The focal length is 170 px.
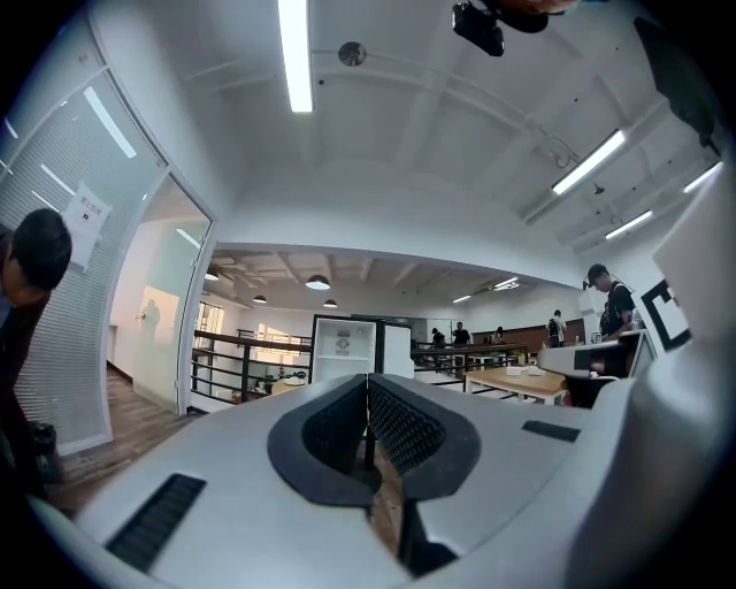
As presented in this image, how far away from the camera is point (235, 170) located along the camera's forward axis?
174.0 centimetres

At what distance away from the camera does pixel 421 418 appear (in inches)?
2.49

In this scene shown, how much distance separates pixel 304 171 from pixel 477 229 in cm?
277.5

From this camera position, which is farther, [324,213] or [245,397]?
[324,213]

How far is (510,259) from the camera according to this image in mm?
2281

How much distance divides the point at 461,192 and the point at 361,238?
2.059 meters

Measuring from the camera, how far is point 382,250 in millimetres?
2007

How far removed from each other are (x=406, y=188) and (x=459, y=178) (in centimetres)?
103.5

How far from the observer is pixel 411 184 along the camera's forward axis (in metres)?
2.395

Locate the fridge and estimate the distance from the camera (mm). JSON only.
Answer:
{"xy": [343, 351], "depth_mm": 1163}

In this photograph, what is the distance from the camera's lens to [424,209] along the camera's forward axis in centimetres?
228.0

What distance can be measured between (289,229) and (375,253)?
1086 mm

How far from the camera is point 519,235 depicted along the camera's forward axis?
2493 millimetres

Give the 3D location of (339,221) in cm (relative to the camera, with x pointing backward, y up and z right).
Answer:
(-205.1, 86.0, -31.5)

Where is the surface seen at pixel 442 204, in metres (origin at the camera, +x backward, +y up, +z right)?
(-2.366, 1.324, 1.171)

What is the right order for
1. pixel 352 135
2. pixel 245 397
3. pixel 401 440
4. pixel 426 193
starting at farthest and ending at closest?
pixel 426 193 → pixel 352 135 → pixel 245 397 → pixel 401 440

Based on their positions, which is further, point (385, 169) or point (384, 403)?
point (385, 169)

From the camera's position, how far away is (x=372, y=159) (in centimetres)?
231.8
